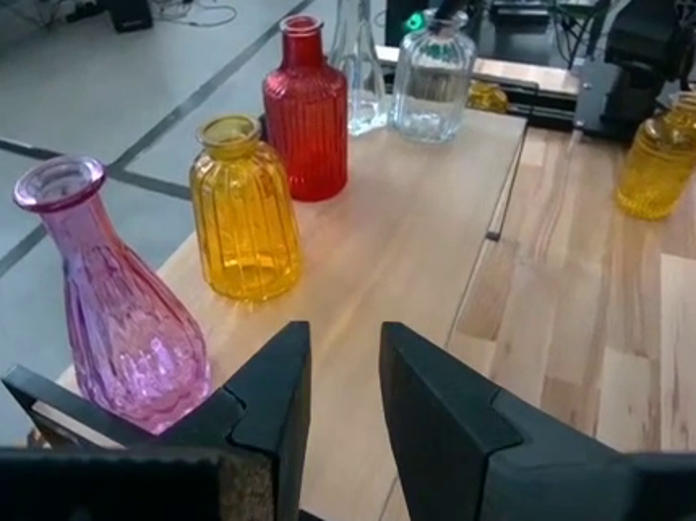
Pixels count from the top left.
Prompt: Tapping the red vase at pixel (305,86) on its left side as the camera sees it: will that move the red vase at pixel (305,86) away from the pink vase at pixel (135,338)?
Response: Yes.

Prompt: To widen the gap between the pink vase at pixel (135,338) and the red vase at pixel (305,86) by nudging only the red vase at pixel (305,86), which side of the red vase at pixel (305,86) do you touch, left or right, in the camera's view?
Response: Left.

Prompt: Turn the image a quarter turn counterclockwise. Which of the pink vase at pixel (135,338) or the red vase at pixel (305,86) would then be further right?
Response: The pink vase.

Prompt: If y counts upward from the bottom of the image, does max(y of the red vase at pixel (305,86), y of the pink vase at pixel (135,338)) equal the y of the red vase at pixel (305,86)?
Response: Yes.

